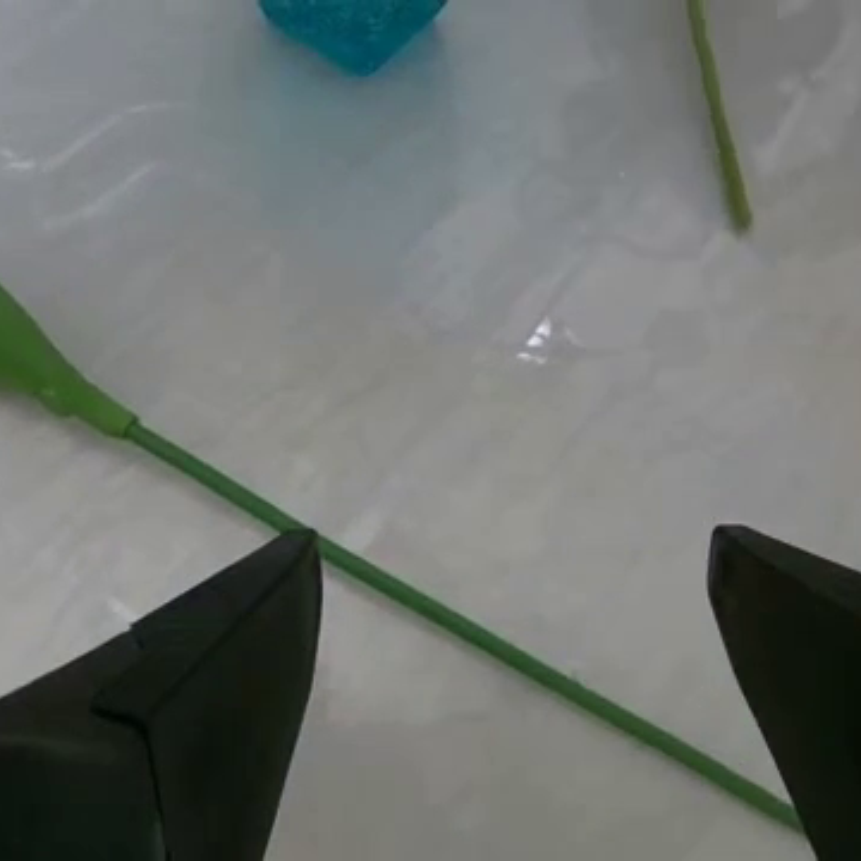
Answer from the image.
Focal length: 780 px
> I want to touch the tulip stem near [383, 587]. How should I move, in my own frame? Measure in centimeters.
2.2 centimeters to the left, 3.2 centimeters down and 5.1 centimeters forward in the gripper frame.
